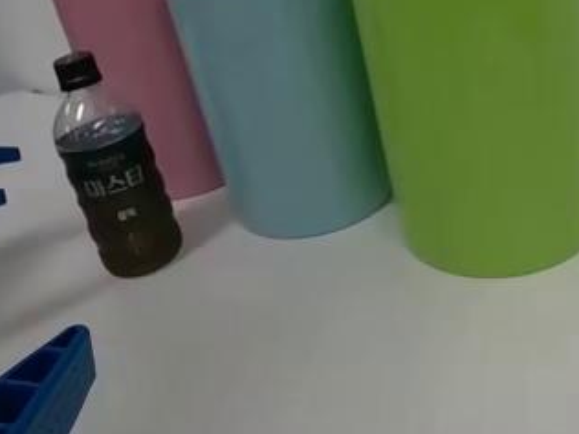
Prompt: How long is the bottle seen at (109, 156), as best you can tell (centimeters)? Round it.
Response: 18 centimeters

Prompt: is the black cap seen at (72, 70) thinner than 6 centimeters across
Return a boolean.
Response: True

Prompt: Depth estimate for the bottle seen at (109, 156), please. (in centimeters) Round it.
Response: 54 centimeters

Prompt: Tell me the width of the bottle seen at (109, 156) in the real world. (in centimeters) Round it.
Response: 7 centimeters

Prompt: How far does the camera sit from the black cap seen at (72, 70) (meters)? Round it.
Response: 0.54 meters

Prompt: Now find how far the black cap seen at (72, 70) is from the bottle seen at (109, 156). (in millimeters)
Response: 70 millimeters

